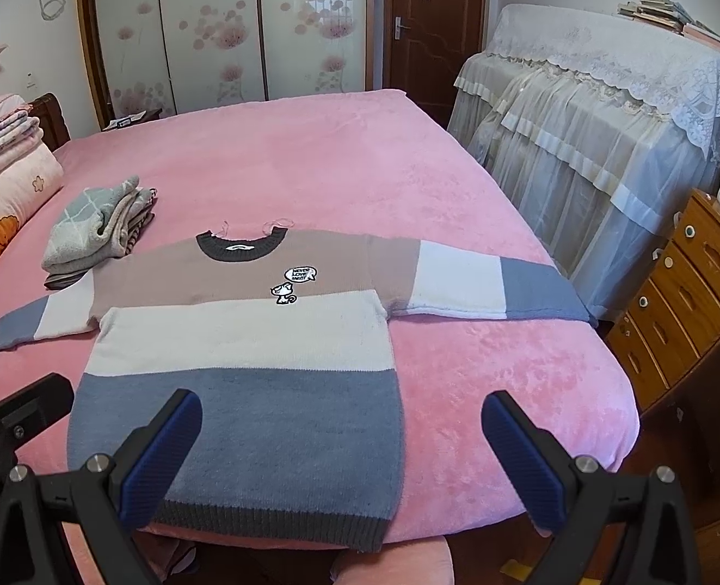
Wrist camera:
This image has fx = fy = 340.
Input: How far into the scene is pixel (590, 451), counting from the camera?
Output: 314mm
Input: How far is pixel (436, 75) from me, looking through this camera?
Output: 2479mm
Input: From where this photo was taken, how far away is pixel (216, 471)?
Output: 294mm
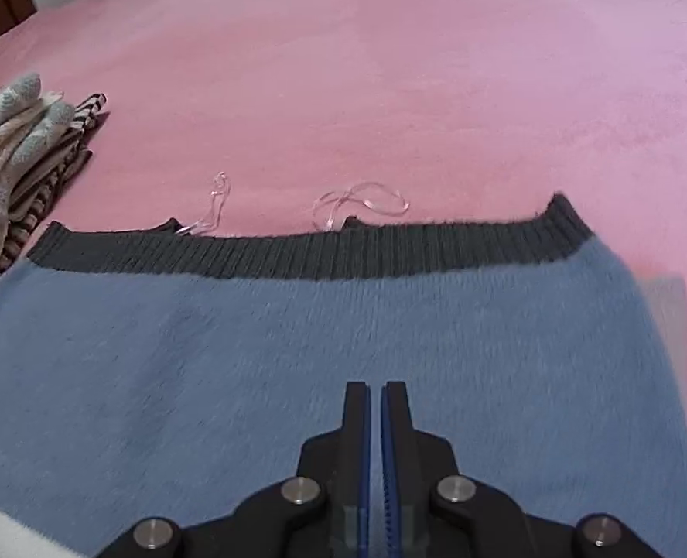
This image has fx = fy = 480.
Input: How far into the scene is pixel (19, 15), counting from the camera?
Output: 1329mm
Input: How far is pixel (41, 111) from me, looking through this camera?
Output: 385mm
Input: From where this photo was taken, how far away is pixel (39, 459)?
Output: 200mm
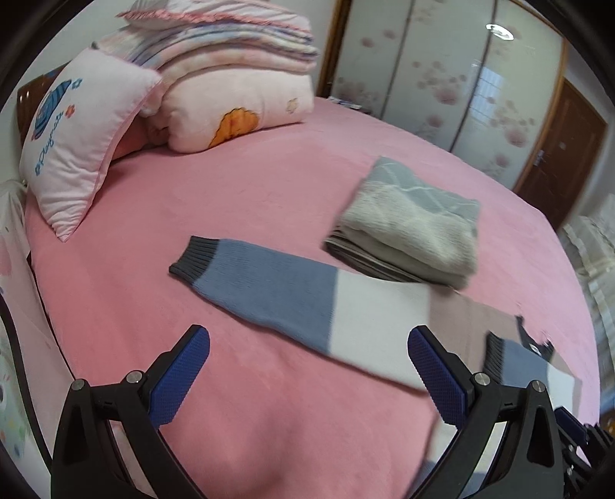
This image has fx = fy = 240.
Input: How far into the scene is pixel (123, 257), counting from the camera?
Output: 291mm
Input: How far is pixel (406, 372) from me, looking through this camera?
Output: 243mm
Input: From where this photo was taken, how far away is pixel (444, 402)?
Output: 65mm
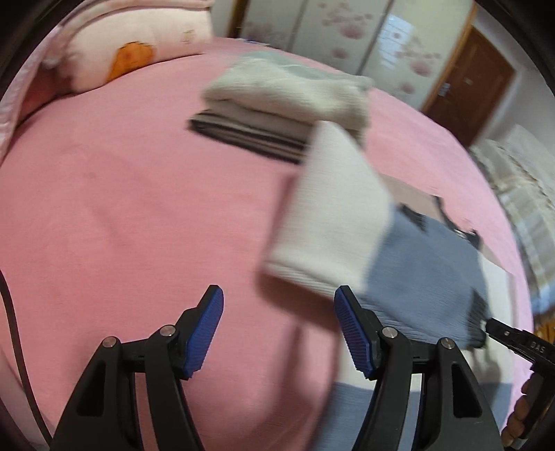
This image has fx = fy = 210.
Input: How far into the scene is pixel (237, 380), counting from the camera?
Output: 117mm
Input: How far is pixel (321, 104) from me, looking through this camera?
Output: 215mm
Input: From where this photo was taken, how far away is pixel (213, 348)?
Output: 126mm
